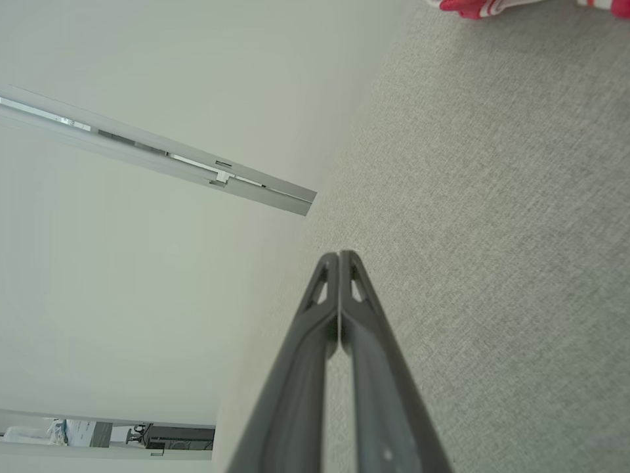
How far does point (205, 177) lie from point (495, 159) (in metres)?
0.692

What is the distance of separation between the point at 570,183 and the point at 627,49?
5.9cm

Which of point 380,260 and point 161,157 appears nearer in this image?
point 380,260

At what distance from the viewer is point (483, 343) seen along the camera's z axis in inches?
5.89

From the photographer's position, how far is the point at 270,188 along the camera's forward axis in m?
0.792

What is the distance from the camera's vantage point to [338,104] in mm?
709

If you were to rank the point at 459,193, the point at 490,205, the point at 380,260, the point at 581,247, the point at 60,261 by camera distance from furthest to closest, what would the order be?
the point at 60,261 > the point at 380,260 > the point at 459,193 > the point at 490,205 > the point at 581,247

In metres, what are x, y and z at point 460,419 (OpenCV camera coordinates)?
(0.069, 0.087, 0.151)

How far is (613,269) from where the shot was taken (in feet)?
0.364

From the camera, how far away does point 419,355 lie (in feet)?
0.597

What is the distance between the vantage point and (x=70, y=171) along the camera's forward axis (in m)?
0.710

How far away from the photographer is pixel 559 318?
12.4 centimetres

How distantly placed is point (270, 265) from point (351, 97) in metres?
0.483

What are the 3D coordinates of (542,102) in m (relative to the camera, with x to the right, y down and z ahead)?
(0.111, -0.066, 0.152)

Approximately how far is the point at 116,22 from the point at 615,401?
80.6 centimetres

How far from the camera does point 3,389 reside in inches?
40.56

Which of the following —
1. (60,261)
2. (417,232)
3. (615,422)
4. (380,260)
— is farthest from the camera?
(60,261)

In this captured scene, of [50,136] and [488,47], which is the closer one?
[488,47]

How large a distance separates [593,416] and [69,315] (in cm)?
114.0

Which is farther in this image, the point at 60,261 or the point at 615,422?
the point at 60,261

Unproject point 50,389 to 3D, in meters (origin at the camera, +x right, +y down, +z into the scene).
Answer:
(-0.868, 0.504, 1.062)

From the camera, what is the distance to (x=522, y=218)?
0.147 m

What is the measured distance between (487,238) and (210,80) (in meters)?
0.657
